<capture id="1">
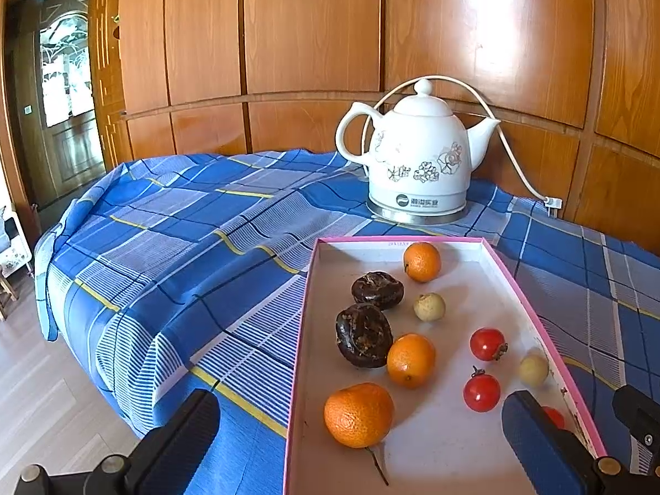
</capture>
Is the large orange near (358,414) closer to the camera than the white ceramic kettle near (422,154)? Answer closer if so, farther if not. closer
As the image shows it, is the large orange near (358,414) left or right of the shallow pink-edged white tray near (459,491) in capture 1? left
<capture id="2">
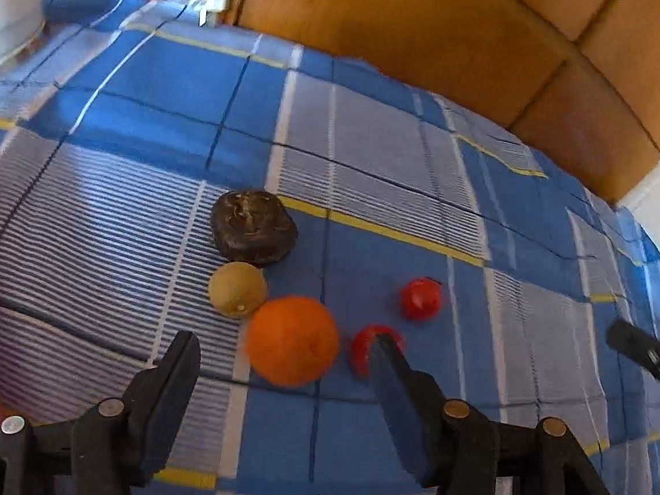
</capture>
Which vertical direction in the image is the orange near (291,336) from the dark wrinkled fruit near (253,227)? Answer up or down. down
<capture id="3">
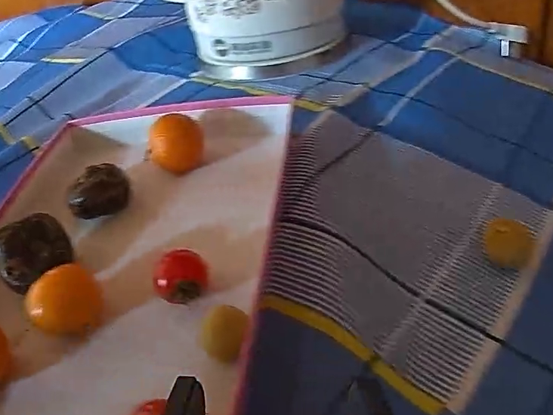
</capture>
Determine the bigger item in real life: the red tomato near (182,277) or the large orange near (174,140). large orange
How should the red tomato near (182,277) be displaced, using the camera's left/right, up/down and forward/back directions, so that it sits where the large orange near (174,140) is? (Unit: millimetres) 21 to the left, 85 up, 71 forward
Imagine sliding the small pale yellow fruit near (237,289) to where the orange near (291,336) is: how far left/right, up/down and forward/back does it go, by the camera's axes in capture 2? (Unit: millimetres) 23 to the right, 16 down, 16 back
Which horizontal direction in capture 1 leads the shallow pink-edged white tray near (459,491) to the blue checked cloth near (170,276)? left
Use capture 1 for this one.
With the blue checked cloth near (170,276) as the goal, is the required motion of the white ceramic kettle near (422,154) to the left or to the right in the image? left
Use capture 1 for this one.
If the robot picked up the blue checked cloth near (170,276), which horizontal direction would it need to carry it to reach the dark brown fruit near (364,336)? right
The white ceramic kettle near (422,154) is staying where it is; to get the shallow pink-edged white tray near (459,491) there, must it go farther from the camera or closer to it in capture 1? farther
